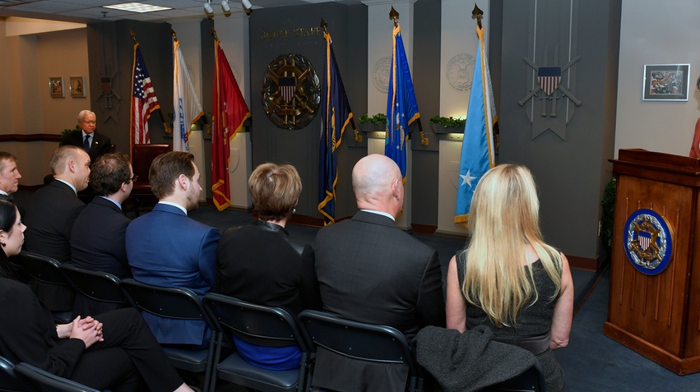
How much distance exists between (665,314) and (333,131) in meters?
4.50

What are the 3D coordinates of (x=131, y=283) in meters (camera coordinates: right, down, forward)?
(-0.95, 0.38, 2.76)

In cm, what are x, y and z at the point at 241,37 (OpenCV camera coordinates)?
(-146, -214, 852)

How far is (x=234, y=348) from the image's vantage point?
2.83 meters

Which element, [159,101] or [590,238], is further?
[159,101]

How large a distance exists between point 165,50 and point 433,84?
182 inches

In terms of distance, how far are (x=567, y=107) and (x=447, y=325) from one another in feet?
13.0

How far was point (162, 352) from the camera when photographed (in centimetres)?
276

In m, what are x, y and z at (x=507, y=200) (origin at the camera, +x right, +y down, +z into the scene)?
(0.54, 0.02, 2.15)

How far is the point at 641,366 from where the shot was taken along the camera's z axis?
366 centimetres

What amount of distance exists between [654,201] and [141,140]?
726cm

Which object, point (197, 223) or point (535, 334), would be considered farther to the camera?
point (197, 223)

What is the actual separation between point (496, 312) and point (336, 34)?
604 cm

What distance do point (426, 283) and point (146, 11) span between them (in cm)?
757

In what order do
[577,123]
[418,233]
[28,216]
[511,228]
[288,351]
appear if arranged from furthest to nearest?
[418,233]
[577,123]
[28,216]
[288,351]
[511,228]

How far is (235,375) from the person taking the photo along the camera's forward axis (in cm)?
266

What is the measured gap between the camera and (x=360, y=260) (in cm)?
237

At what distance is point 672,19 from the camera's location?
569cm

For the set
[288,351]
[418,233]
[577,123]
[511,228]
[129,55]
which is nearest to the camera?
[511,228]

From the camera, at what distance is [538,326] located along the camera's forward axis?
7.26ft

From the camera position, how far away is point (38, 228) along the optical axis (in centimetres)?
361

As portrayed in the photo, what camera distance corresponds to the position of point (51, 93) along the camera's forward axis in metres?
11.3

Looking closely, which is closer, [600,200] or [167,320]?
[167,320]
